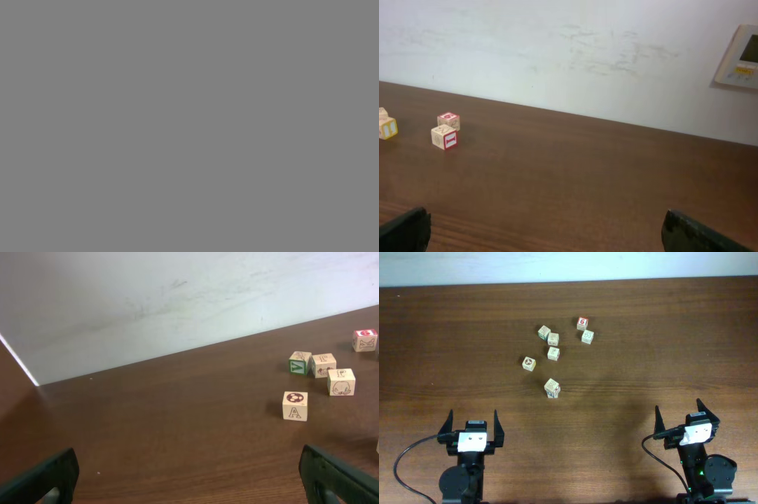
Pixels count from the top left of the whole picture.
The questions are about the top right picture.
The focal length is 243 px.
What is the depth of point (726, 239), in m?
0.068
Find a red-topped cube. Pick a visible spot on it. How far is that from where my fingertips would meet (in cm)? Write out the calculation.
Where the fingertips would meet: at (544, 221), depth ≈ 9.5 cm
Red-topped cube: at (448, 118), depth ≈ 45.4 cm
Forward = object depth - fingertip depth = 45.4 - 9.5 = 35.9 cm
Right of the fingertips ≈ -18.1 cm
Down from the fingertips ≈ -6.2 cm
Straight-line distance = √(forward² + right² + down²) = √(35.9² + (-18.1)² + (-6.2)²) = 40.7 cm
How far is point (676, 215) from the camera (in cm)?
8.6
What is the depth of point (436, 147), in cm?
42.0
